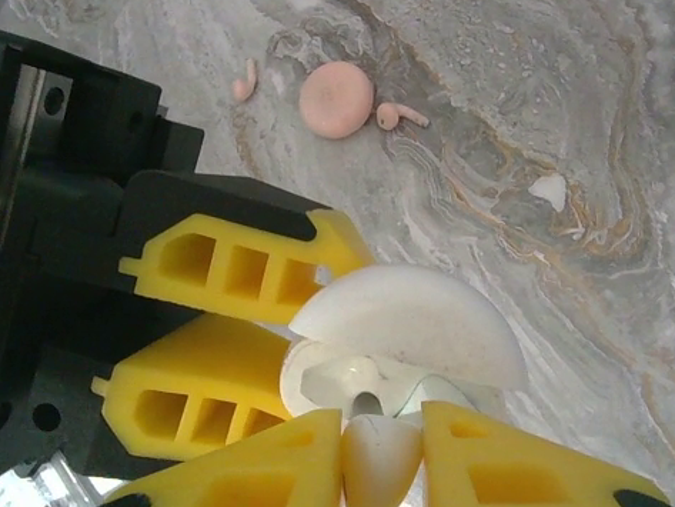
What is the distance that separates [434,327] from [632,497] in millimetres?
44

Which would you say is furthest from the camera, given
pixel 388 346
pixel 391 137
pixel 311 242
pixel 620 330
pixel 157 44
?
pixel 157 44

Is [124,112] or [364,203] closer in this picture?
[124,112]

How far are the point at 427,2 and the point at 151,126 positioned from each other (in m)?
0.256

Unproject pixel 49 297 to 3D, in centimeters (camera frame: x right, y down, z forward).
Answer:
(-6.2, 0.9, 12.5)

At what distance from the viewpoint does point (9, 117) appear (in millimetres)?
118

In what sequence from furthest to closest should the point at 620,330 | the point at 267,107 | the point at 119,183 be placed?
the point at 267,107
the point at 620,330
the point at 119,183

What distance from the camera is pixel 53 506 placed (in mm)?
418

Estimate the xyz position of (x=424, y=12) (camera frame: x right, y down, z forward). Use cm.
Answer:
(5.6, -15.6, 34.8)

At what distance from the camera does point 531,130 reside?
0.308 m

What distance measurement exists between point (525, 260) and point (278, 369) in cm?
20.0

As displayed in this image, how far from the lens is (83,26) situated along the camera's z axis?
48.6cm

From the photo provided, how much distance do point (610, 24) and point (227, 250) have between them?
28.2 centimetres

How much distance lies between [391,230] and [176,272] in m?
0.227

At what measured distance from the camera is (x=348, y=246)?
0.123 metres

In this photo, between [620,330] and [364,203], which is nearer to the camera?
[620,330]

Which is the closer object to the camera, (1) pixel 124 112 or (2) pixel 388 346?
(2) pixel 388 346

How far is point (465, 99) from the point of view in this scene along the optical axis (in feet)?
1.075

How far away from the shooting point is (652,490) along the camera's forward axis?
2.47 inches

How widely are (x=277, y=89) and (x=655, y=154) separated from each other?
0.802 feet

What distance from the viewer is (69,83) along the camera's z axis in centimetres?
12.4

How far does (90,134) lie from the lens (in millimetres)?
133

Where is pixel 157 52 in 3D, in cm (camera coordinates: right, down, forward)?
(-14.3, -16.0, 44.3)
